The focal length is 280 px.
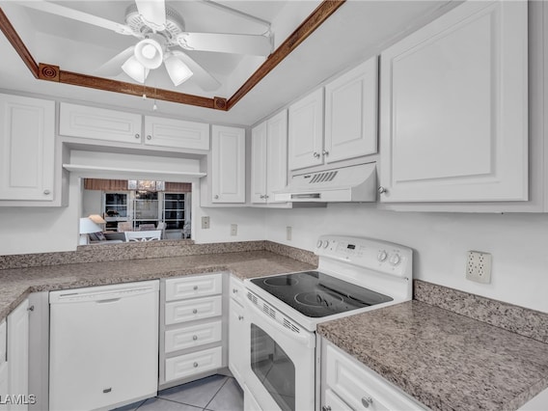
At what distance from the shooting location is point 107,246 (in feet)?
7.81

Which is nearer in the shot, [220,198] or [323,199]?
[323,199]

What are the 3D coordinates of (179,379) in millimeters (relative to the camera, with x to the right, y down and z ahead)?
(-700, 1298, 2113)

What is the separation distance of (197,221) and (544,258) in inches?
95.4

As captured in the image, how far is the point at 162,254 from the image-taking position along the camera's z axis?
2.57m

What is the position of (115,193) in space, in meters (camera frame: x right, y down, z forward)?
(-1.38, -0.10, 2.48)

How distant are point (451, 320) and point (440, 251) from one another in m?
0.32

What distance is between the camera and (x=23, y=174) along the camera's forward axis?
190 cm

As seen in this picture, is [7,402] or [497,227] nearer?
[497,227]

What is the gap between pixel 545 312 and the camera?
99 cm

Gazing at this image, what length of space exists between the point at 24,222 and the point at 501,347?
2.92m

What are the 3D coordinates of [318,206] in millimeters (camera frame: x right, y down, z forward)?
(350, 12, 2189)

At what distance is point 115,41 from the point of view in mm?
1971

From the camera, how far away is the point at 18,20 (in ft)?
5.04

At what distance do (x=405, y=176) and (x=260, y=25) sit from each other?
1266mm

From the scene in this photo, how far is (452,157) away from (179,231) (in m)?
2.34

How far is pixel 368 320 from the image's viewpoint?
1201 mm

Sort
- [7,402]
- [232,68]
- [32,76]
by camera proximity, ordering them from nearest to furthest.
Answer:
1. [7,402]
2. [32,76]
3. [232,68]

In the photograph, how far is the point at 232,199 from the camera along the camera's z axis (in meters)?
2.57

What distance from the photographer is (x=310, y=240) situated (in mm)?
2328

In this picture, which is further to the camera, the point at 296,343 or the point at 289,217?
the point at 289,217

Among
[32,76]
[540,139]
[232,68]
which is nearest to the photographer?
[540,139]

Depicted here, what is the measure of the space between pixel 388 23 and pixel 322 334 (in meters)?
1.35
